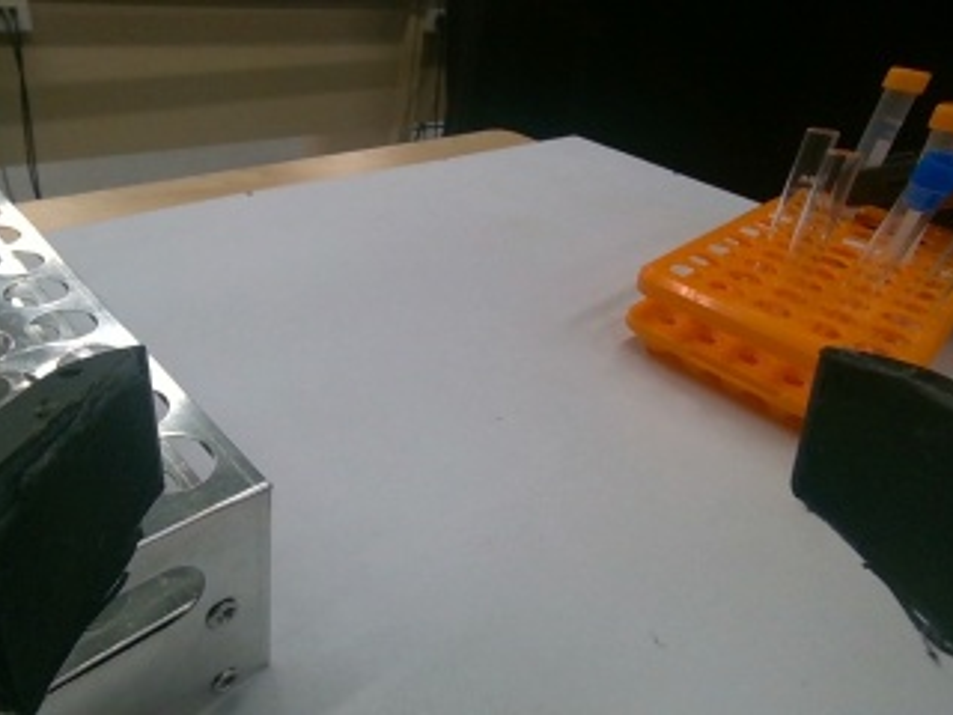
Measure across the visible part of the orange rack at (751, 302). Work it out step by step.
Physical size ≈ 12.4 cm
Opposite edges: (699, 239), (931, 361)
Apparent size = √((931 - 699)² + (361 - 239)²) = 262 px
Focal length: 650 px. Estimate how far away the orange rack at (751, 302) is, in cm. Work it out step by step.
Distance from the camera = focal length × physical size / apparent size = 650 × 12.4 / 262 = 30.8 cm
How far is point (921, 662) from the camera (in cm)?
21.0
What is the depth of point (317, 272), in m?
0.389
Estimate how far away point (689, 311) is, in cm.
31.0
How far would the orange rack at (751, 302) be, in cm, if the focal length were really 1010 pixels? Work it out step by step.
Distance from the camera = focal length × physical size / apparent size = 1010 × 12.4 / 262 = 47.8 cm
